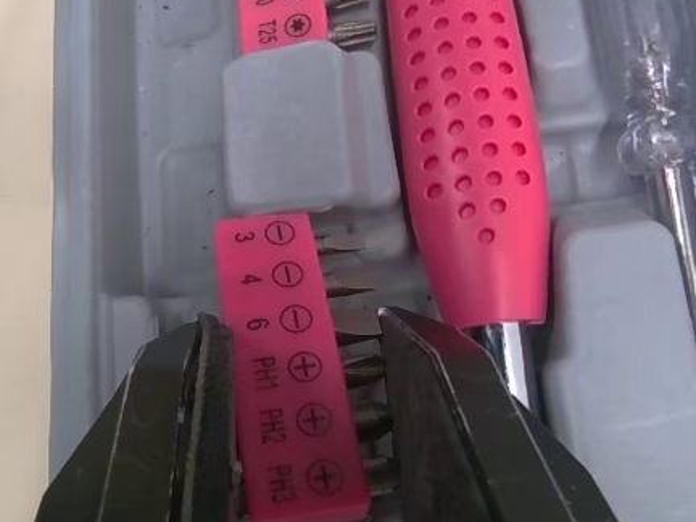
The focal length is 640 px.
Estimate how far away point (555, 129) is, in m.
0.106
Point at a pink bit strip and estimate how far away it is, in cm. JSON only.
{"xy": [290, 434], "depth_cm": 8.9}
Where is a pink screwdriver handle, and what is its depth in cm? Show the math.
Position in the image: (450, 107)
Edge pixels: (396, 108), (532, 92)
Apparent size = sqrt((532 - 396)**2 + (108 - 92)**2) = 137 px
True size ~ 2.1 cm
Distance = focal length * true size / apparent size = 640 * 2.1 / 137 = 9.8 cm
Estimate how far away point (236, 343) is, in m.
0.094
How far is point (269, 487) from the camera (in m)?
0.088
